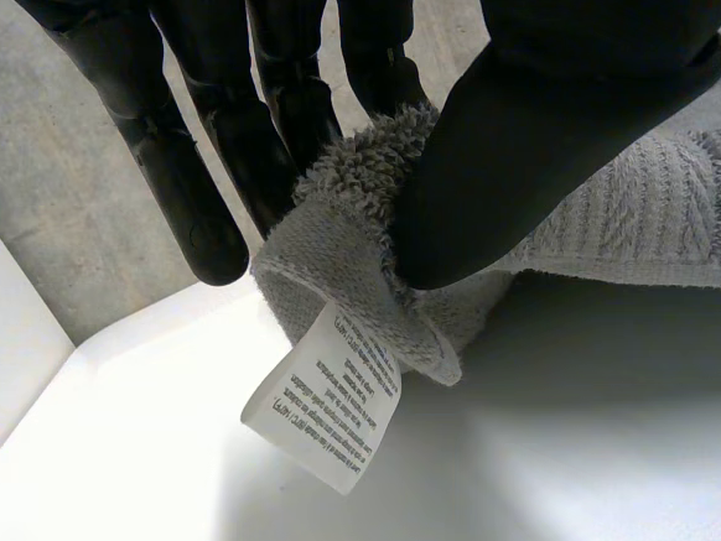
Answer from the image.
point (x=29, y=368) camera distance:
0.463 meters
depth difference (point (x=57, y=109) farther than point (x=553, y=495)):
0.385 meters
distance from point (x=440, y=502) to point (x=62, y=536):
0.189 meters
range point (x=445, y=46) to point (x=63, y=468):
0.592 meters
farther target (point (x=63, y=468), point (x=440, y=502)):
Point (x=63, y=468)
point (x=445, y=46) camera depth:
0.614 meters
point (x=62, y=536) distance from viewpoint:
0.226 meters
